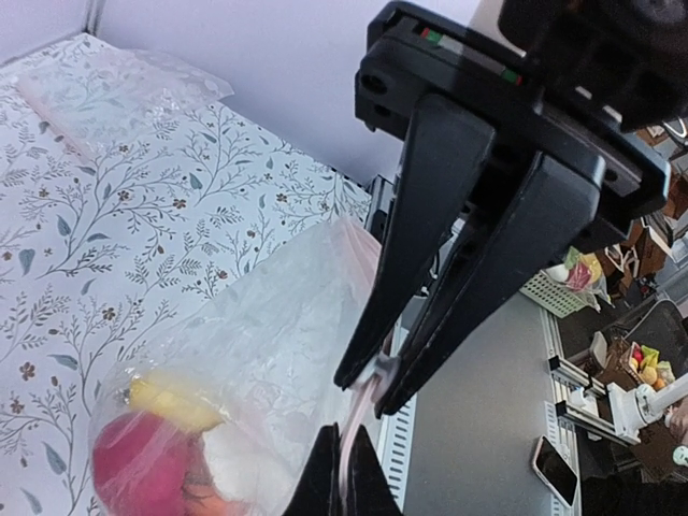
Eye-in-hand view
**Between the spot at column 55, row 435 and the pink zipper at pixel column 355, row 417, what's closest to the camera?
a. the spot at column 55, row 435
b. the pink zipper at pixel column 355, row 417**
b

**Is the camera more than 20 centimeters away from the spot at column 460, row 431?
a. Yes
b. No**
a

